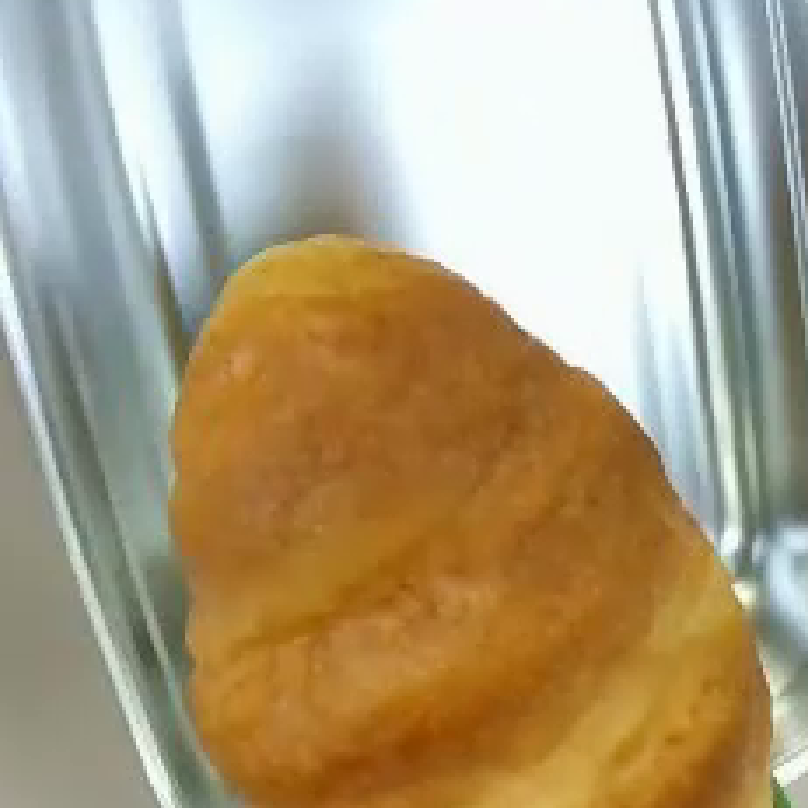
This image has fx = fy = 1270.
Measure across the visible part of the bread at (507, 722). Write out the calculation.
Real size ≈ 4.8 cm
Endpoints: (209, 754), (766, 696)
Size in pixels = √((766 - 209)² + (754 - 696)²) = 560 px
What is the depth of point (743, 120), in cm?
21.5
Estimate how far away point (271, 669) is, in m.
0.098
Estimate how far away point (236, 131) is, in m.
0.219
